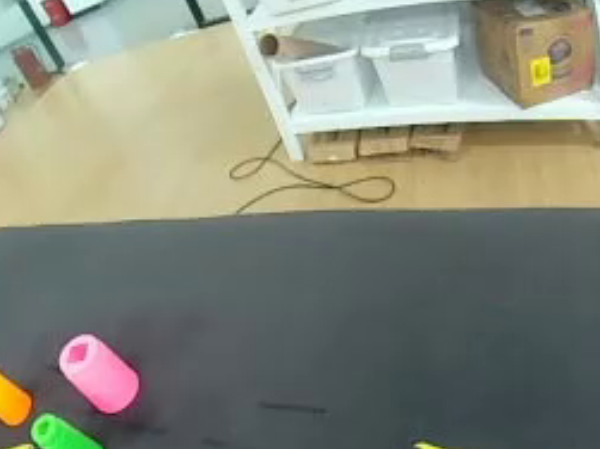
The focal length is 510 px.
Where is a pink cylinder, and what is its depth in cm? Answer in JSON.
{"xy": [87, 359], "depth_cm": 33.8}
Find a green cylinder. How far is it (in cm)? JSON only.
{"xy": [70, 447], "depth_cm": 31.6}
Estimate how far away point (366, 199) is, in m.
1.507
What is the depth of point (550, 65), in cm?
113.8
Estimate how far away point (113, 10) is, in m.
3.514
